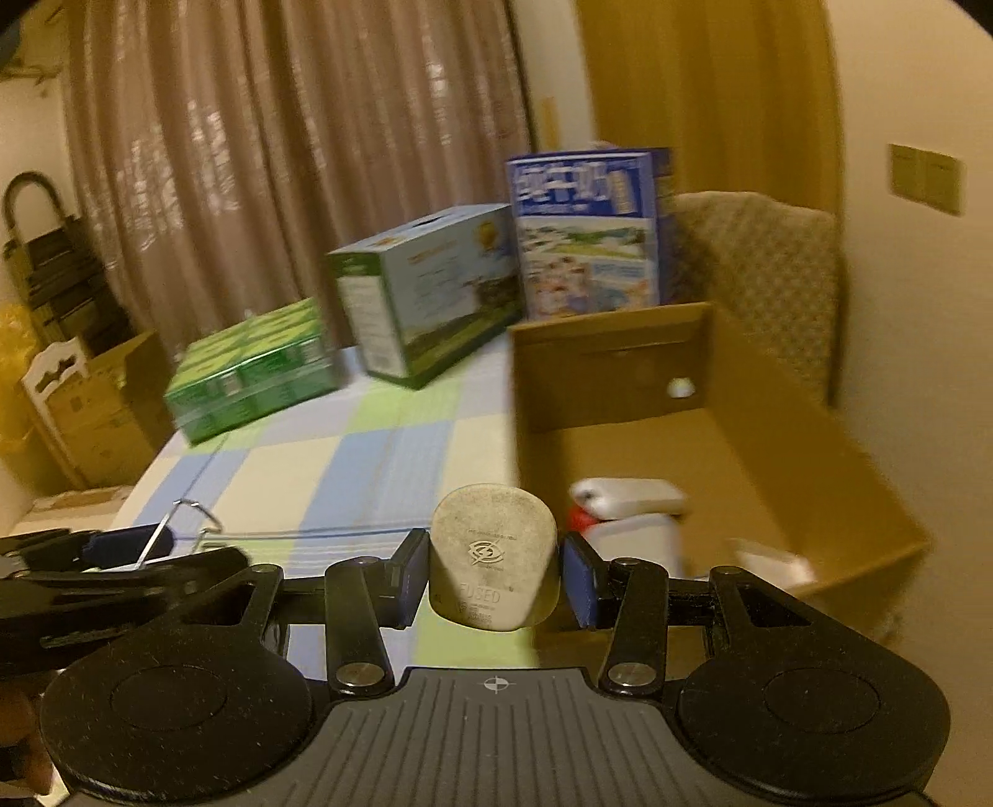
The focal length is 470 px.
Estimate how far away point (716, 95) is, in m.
0.556
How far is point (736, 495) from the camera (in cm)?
38.4
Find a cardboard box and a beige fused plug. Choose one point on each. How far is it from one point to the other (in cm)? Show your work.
Cardboard box: at (432, 287), depth ≈ 61.1 cm
Beige fused plug: at (494, 536), depth ≈ 13.4 cm
Offset in the image plane ≈ 24.3 cm
Depth offset = 61.1 - 13.4 = 47.7 cm
Distance = √(offset in the image plane² + depth offset²) = √(24.3² + 47.7²) = 53.5 cm
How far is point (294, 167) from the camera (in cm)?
125.8
